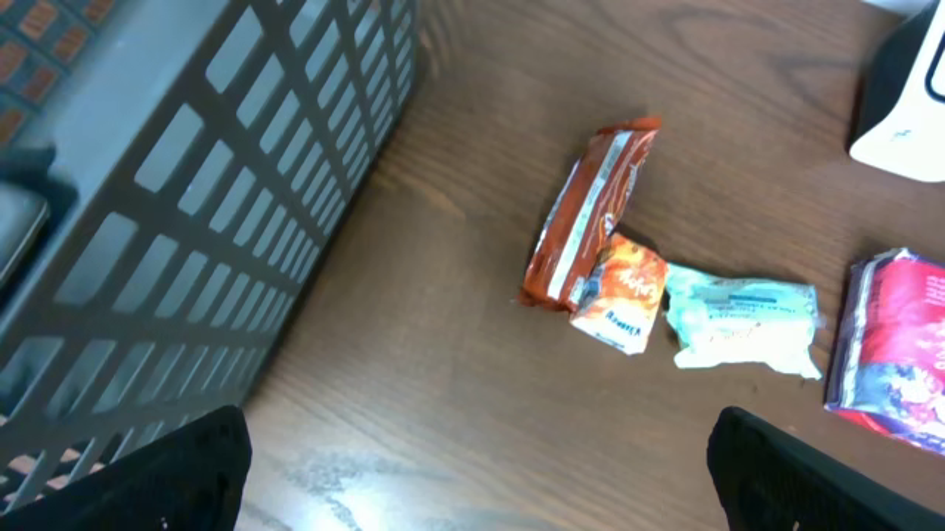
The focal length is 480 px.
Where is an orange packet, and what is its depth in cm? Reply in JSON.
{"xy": [617, 309], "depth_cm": 33.5}
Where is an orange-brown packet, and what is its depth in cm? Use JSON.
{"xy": [585, 214], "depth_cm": 35.1}
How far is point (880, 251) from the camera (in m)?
0.392
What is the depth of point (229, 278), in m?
0.208
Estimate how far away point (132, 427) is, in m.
0.187
